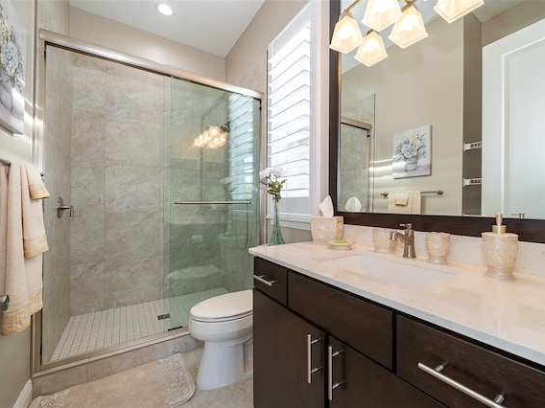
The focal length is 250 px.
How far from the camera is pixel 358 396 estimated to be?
0.68m

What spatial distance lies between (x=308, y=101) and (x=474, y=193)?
1083 millimetres

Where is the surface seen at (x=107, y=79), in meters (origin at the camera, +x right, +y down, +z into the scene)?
(-1.56, -1.19, 2.49)

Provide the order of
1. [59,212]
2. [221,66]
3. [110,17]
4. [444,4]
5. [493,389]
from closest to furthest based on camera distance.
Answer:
[493,389], [444,4], [59,212], [110,17], [221,66]

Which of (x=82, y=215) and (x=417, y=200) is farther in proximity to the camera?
(x=82, y=215)

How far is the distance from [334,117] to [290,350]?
1.23 meters

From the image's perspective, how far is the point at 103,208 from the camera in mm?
2483

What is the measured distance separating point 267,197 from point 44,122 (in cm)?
150

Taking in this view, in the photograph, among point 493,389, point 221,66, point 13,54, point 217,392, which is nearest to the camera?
point 493,389

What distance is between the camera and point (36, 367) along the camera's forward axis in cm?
150

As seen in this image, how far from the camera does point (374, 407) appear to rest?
2.10ft

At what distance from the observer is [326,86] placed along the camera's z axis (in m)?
1.53

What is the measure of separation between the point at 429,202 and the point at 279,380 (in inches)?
38.4

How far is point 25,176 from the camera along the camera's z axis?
113cm

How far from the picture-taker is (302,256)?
3.52 ft

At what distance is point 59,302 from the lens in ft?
6.36

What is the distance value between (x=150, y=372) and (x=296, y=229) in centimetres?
132

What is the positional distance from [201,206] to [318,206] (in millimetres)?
1078

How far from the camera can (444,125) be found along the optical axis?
3.36 feet

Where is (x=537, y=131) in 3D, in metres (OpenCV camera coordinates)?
(0.87, -0.24, 0.77)

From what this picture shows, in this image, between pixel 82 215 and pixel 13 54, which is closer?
pixel 13 54

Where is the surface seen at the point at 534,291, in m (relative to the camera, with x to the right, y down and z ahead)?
(0.69, 0.23, 0.62)

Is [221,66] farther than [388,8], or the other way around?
[221,66]
